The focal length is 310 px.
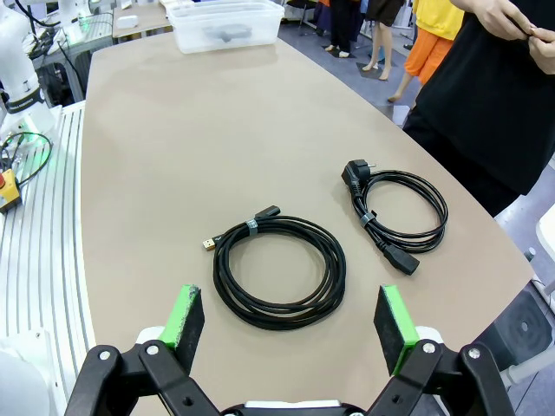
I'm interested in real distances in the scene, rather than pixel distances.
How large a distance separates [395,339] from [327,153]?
44.1cm

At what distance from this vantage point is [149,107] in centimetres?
59.3

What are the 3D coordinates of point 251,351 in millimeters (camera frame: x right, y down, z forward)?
(-27, 140, 302)

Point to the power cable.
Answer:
(398, 215)

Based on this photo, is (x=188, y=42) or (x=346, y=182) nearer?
(x=346, y=182)

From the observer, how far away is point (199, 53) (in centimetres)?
79.5

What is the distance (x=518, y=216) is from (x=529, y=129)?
1676 millimetres

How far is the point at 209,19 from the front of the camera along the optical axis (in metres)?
0.711

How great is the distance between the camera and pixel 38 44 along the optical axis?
4.331 feet

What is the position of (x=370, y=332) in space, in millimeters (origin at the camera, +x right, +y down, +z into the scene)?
(102, 129, 320)

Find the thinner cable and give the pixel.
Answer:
(279, 270)

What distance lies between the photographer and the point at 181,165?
479mm

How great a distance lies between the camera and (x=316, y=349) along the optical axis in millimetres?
307

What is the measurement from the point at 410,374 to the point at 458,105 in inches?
26.30

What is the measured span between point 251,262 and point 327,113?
1.225ft

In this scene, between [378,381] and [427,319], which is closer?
[378,381]

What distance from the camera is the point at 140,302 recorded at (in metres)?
0.327

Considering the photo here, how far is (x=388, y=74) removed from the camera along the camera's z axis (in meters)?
2.809

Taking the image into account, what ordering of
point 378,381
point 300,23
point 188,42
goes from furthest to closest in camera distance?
point 300,23
point 188,42
point 378,381
